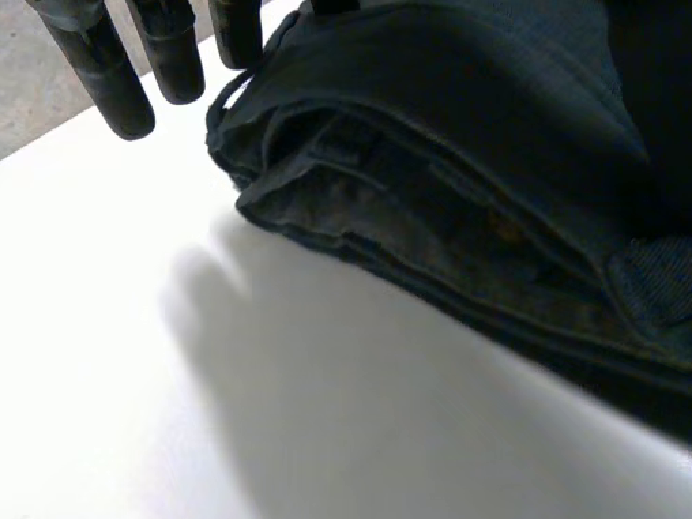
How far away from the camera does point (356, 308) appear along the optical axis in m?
0.281

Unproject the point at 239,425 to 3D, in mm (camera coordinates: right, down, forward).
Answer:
(-50, 77, 248)

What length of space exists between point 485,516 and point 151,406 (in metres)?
0.164

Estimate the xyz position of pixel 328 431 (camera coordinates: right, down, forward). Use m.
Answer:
(-0.008, 0.076, 0.237)

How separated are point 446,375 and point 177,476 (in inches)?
5.05

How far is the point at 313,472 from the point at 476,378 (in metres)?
0.082

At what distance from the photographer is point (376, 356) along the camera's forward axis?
259 millimetres

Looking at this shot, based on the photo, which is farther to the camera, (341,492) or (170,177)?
(170,177)

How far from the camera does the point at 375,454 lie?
0.741ft

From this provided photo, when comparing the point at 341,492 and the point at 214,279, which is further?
the point at 214,279

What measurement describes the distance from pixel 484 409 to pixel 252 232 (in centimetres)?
18.1

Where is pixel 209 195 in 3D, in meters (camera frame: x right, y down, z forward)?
(-0.096, -0.045, 0.375)

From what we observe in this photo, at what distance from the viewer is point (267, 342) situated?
0.912 ft

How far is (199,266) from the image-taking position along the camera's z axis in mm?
328

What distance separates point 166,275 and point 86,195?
0.449 feet

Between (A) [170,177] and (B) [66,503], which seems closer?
(B) [66,503]

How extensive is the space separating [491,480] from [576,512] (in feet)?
0.104

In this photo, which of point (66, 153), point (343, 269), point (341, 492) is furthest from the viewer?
point (66, 153)

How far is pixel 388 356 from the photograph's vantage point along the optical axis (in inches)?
10.12

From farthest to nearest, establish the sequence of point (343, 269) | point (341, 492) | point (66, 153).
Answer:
point (66, 153)
point (343, 269)
point (341, 492)

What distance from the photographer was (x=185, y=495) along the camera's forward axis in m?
0.230

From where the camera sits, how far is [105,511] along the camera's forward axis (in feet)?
0.758

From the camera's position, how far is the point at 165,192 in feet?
1.280
